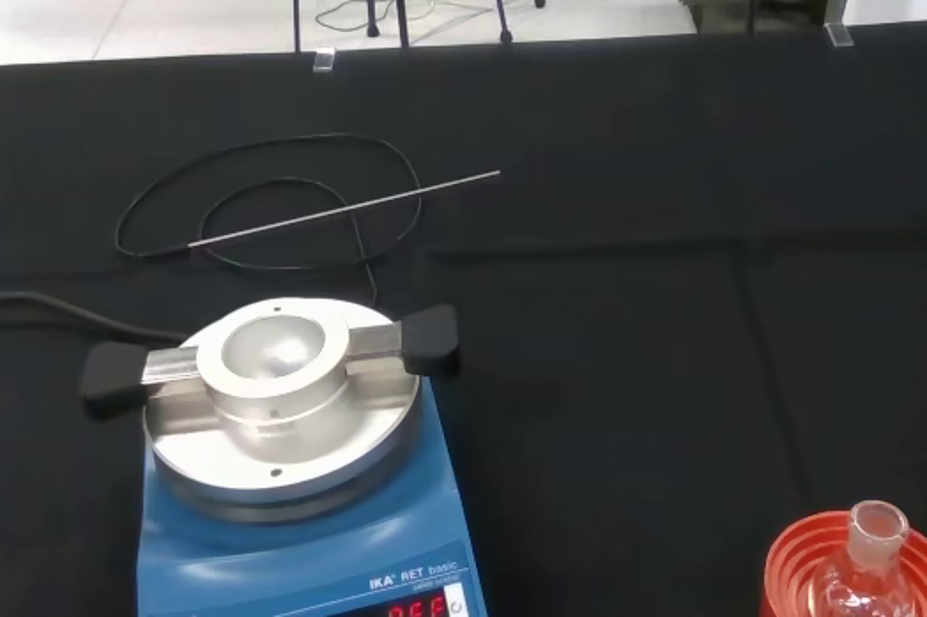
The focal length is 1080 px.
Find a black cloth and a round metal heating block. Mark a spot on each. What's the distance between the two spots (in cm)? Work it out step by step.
Black cloth: at (779, 278), depth ≈ 77.4 cm
Round metal heating block: at (289, 428), depth ≈ 53.6 cm
Offset in the image plane ≈ 30.1 cm
Depth offset = 77.4 − 53.6 = 23.8 cm
Total distance = √(offset in the image plane² + depth offset²) = √(30.1² + 23.8²) = 38.4 cm
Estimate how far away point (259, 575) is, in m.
0.523
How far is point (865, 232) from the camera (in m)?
0.814
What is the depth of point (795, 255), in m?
0.793
